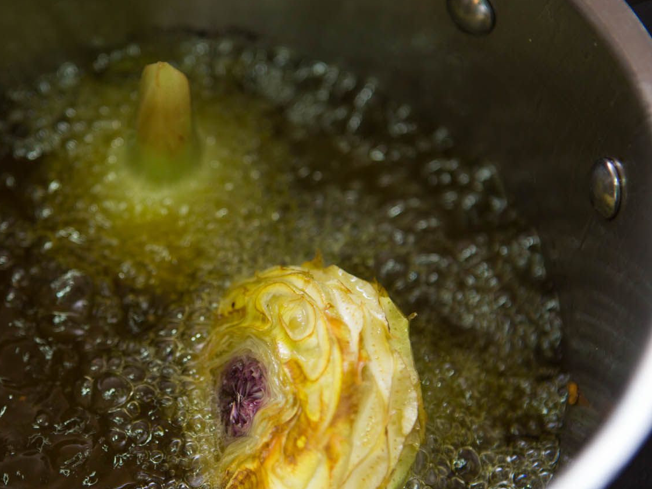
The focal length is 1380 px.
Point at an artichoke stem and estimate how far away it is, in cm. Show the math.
Pixel: (164, 125)
Endpoints: (163, 61), (166, 183)
Apparent size = √((166 − 163)² + (183 − 61)²) = 122 px
True size ≈ 3.2 cm
Distance = focal length × true size / apparent size = 1380 × 3.2 / 122 = 36.2 cm
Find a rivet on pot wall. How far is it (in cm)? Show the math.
Pixel: (606, 186)
Endpoints: (606, 218), (608, 158)
Apparent size = √((608 − 606)² + (218 − 158)²) = 60 px
True size ≈ 1.5 cm
Distance = focal length × true size / apparent size = 1380 × 1.5 / 60 = 34.5 cm
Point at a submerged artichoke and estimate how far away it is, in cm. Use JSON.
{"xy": [312, 399], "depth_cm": 31.5}
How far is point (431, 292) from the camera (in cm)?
37.1
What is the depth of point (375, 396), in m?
0.312
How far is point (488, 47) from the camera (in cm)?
37.5
